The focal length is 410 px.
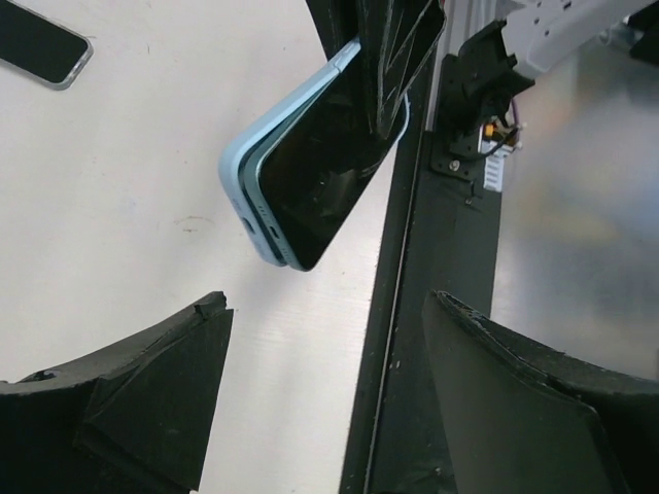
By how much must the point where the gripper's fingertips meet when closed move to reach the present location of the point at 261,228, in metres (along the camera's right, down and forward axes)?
(-0.033, -0.029, 0.046)

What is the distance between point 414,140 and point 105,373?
0.56m

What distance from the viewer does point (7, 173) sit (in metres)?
0.45

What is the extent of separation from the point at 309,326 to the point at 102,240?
258 mm

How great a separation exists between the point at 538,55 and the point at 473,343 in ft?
1.45

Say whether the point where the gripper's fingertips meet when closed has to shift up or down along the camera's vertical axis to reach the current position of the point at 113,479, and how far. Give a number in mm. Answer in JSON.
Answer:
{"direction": "down", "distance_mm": 24}

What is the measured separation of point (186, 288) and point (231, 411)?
0.15 m

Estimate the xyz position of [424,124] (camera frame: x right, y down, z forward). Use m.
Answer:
(0.138, -0.185, 0.586)

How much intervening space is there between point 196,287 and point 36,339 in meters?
0.17

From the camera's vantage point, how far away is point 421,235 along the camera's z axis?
1.783 feet

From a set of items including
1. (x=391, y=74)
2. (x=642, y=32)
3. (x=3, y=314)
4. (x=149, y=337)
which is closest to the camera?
(x=149, y=337)

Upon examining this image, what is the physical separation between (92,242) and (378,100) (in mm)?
380

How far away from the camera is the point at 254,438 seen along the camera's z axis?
0.44m

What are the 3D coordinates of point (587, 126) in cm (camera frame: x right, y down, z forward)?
(41.8, -20.3, 64.7)

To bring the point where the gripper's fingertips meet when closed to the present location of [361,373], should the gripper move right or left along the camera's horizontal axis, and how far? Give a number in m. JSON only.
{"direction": "right", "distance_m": 0.038}

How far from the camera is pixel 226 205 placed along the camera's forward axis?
0.50 metres

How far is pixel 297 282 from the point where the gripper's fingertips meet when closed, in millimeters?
346

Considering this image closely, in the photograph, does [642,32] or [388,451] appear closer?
[388,451]

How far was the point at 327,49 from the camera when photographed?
0.23 metres

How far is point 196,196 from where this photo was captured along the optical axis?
491 mm

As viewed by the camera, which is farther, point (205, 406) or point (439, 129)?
point (439, 129)

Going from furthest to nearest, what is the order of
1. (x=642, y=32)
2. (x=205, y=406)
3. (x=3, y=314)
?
(x=642, y=32) > (x=3, y=314) > (x=205, y=406)

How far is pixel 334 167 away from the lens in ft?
0.73

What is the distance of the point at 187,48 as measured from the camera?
533mm

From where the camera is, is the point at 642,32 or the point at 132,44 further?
the point at 642,32

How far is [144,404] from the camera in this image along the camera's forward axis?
80 millimetres

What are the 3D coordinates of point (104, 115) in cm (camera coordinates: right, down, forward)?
(-27.6, -16.6, 49.0)
